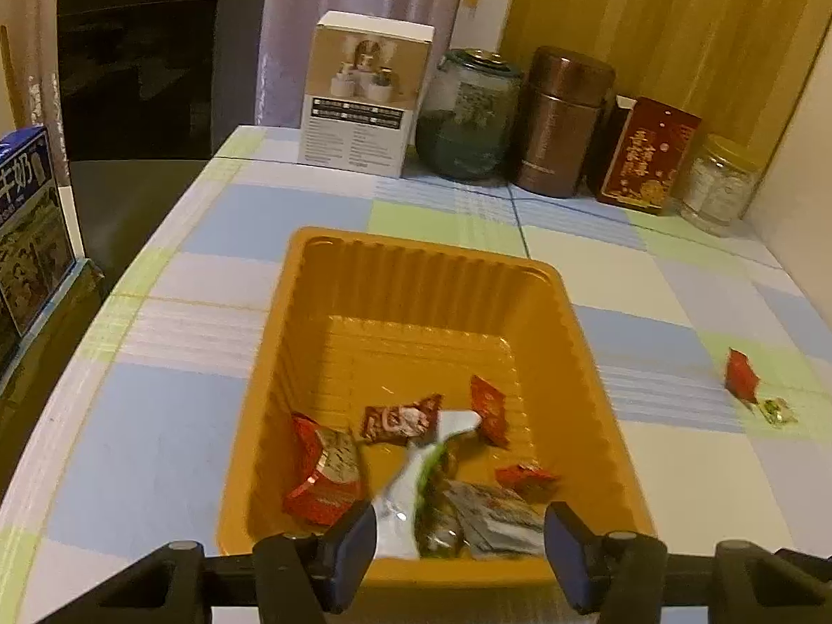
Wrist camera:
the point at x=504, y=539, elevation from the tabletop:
5.7 cm
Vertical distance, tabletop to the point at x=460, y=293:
3.0 cm
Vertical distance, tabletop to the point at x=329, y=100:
9.1 cm
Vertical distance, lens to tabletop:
27.3 cm
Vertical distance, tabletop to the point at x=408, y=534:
3.6 cm
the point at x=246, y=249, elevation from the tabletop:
0.0 cm
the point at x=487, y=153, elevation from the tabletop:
4.4 cm
